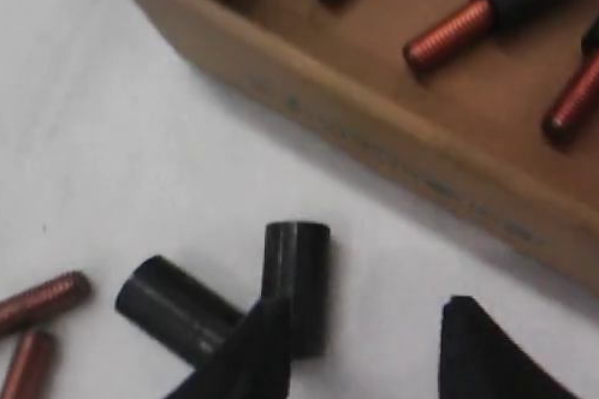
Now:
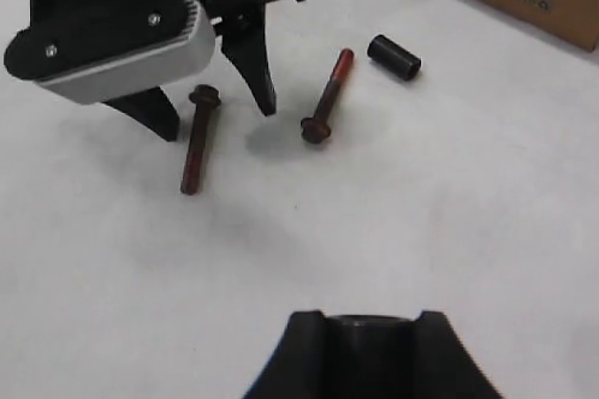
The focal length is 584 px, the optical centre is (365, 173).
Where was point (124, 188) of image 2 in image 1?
out of view
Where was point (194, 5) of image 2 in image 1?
moved
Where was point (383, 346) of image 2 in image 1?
moved
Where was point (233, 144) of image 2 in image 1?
out of view
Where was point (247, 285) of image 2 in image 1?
out of view
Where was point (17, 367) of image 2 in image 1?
out of view
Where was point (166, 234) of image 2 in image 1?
out of view
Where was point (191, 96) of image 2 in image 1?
out of view
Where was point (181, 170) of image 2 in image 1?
out of view
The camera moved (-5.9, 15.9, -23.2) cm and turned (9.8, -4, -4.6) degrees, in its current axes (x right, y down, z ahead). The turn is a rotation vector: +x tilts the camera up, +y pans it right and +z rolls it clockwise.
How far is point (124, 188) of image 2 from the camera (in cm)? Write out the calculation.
Match in image 1: out of view, so can't triangulate
Depth ~ 35.6 cm
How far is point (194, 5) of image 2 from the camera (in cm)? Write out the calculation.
Match in image 1: it moved, so can't triangulate
Depth ~ 21.9 cm
